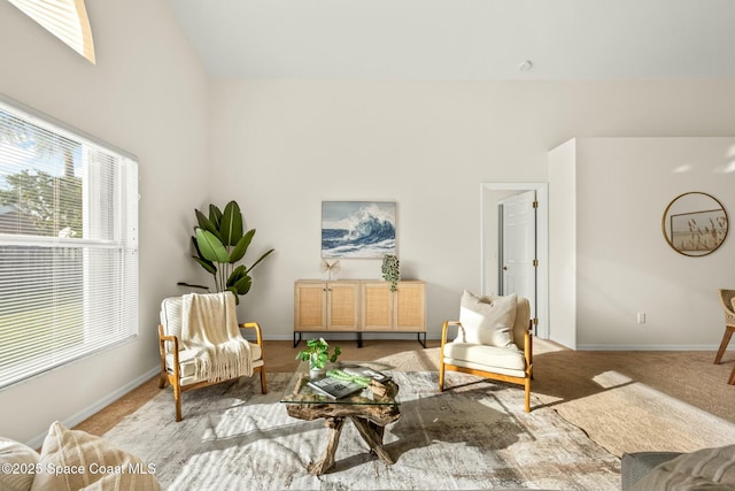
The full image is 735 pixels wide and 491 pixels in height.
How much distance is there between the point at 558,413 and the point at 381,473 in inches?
65.5

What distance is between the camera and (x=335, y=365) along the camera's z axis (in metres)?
2.80

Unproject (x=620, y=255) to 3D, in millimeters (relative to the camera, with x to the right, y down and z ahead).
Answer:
(3317, 135, 4852)

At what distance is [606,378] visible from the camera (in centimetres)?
376

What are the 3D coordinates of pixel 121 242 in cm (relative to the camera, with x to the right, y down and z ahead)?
(-227, -3, 341)

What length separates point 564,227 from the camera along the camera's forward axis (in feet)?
16.7

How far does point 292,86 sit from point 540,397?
4.98 meters

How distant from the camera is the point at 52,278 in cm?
263

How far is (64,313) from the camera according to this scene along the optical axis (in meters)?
2.76

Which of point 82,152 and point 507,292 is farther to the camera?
point 507,292

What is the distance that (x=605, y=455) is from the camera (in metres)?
2.32

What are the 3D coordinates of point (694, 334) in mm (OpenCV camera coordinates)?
(4252, 1151, 4820)

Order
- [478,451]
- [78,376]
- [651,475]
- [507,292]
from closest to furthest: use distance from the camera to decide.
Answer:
[651,475]
[478,451]
[78,376]
[507,292]

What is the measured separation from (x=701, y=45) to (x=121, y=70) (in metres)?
6.74

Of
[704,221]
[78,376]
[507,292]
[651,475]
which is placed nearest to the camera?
[651,475]

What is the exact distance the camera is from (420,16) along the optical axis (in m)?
4.47

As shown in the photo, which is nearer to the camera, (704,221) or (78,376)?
(78,376)

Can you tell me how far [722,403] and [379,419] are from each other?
320 centimetres

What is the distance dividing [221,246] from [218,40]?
8.76 feet

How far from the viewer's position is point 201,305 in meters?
3.44

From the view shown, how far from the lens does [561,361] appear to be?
432 cm

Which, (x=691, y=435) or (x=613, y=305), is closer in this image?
(x=691, y=435)

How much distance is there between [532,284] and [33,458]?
5.68m
